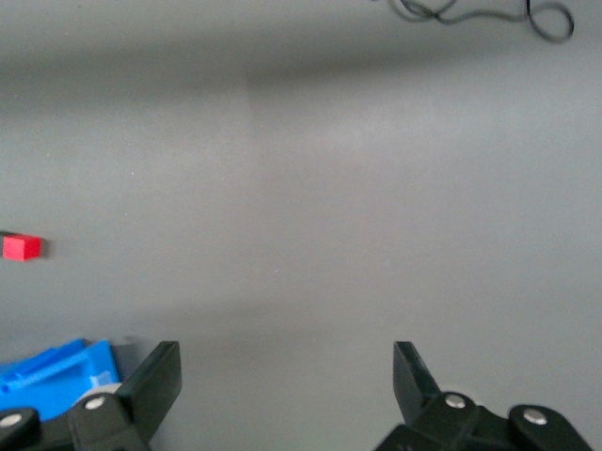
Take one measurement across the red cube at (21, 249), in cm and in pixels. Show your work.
Physical size ≈ 4.3 cm
Opposite edges: (21, 235), (21, 260)
Apparent size = 260 - 235 = 25 px
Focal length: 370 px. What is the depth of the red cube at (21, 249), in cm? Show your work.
Depth = focal length × physical size / apparent size = 370 × 4.3 / 25 = 63.6 cm
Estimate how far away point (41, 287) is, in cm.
63.8
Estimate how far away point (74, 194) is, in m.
0.619
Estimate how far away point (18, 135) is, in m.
0.611
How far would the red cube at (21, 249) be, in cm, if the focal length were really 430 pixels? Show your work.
Depth = focal length × physical size / apparent size = 430 × 4.3 / 25 = 74.0 cm
